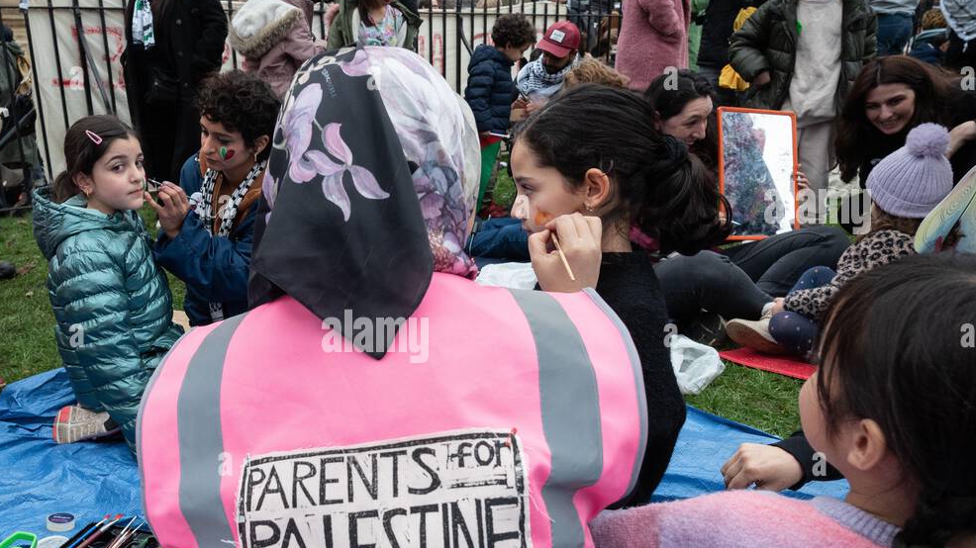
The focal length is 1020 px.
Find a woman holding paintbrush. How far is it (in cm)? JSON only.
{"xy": [615, 227], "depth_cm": 140.0}
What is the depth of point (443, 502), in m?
0.85
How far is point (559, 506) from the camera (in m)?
0.88
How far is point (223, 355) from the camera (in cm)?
91.6
